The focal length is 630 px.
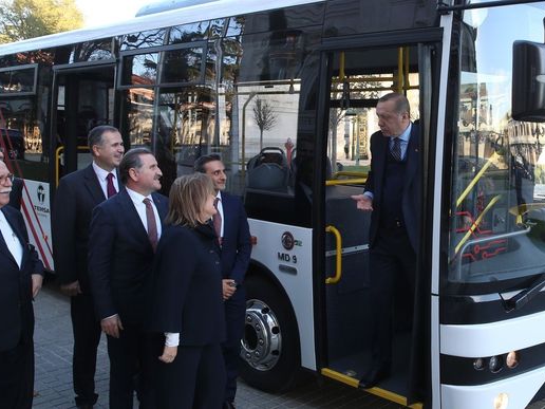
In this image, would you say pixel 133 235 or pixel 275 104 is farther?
pixel 275 104

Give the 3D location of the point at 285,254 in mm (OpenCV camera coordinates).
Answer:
(92, 346, 4401)

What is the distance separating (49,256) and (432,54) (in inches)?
202

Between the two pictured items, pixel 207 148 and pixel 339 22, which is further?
pixel 207 148

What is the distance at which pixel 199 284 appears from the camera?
309 centimetres

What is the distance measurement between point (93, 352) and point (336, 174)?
2.11 meters

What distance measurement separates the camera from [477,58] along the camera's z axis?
3.34 metres

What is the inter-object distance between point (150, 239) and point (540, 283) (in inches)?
86.7

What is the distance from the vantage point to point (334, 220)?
450 centimetres

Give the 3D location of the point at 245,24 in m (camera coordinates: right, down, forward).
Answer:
(-0.20, -1.33, 4.71)

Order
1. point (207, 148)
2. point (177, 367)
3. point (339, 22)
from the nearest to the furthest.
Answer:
point (177, 367) → point (339, 22) → point (207, 148)

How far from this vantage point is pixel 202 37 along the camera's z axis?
5.10 metres

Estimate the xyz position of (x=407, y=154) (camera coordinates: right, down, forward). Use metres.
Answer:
(0.82, -0.30, 3.84)

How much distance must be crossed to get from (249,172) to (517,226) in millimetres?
1995

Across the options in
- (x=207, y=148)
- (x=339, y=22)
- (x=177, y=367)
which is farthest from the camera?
(x=207, y=148)

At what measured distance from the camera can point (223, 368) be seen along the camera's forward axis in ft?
10.9

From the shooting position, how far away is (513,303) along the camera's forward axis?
3394mm

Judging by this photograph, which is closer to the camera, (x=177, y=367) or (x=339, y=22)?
(x=177, y=367)

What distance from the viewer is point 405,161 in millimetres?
3863

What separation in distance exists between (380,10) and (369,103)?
1.05 m

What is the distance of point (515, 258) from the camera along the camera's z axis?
11.7 feet

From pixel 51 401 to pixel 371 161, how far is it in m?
2.89

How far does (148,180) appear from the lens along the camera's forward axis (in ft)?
11.9
